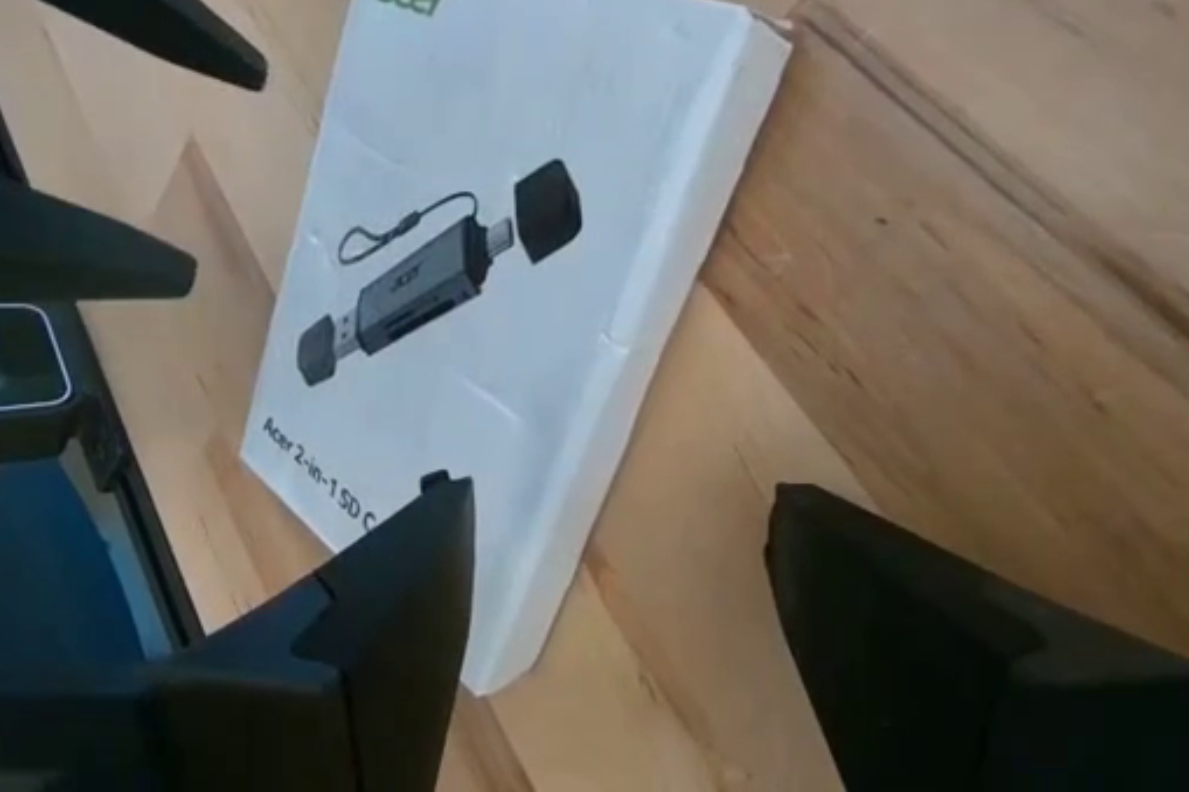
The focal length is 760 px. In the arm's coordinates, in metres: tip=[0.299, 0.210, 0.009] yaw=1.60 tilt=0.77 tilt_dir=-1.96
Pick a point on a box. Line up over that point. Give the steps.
Box: pixel (552, 89)
Where the gripper would land: (690, 487)
Gap right in the picture: about -0.018 m
Gap up in the picture: about 0.063 m
Picture right, in the arm's axes = (cos(yaw), sin(yaw)) = (cos(1.60), sin(1.60)) = (-0.029, 1.000)
Picture up, in the arm's axes = (-sin(yaw), cos(yaw)) = (-1.000, -0.029)
Move = gap right * picture right + gap up * picture up = -0.018 * (-0.029, 1.000) + 0.063 * (-1.000, -0.029) = (-0.062, -0.020) m
Goal = tip + move = (0.299, 0.210) + (-0.062, -0.020) = (0.237, 0.190) m
Length of the move = sqrt((-0.062)^2 + (-0.020)^2) = 0.065 m
Lined up before the move (within 0.02 m)? 0.065 >= 0.02, so no
